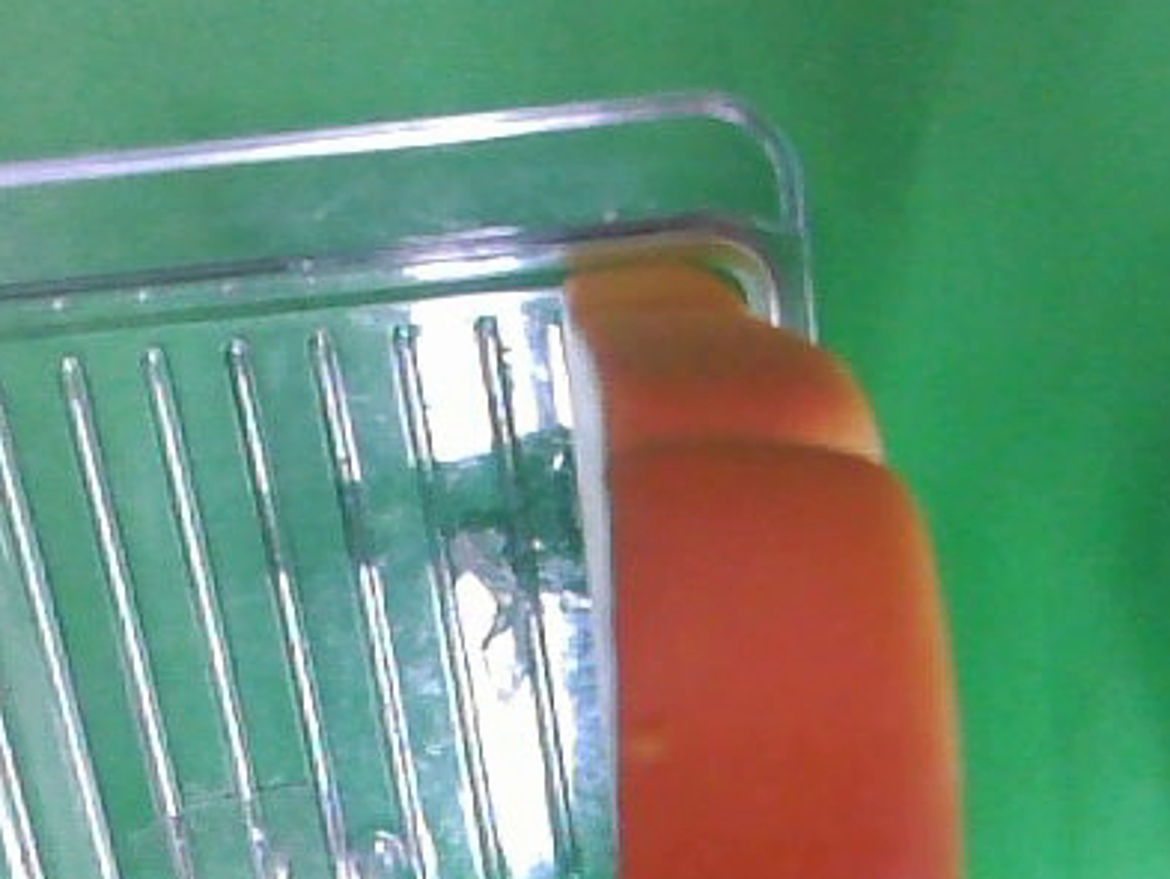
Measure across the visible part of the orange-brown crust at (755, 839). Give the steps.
Physical size ≈ 1.8 cm
Edge pixels: (619, 846), (961, 829)
Apparent size = √((961 − 619)² + (846 − 829)²) = 342 px
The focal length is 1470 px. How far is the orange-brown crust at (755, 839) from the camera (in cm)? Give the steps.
Distance from the camera = focal length × physical size ÷ apparent size = 1470 × 1.8 ÷ 342 = 7.7 cm
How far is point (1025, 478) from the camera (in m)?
0.209
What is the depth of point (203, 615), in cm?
20.7
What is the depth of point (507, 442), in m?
0.203
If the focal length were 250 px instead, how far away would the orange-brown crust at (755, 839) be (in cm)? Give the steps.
Distance from the camera = focal length × physical size ÷ apparent size = 250 × 1.8 ÷ 342 = 1.3 cm
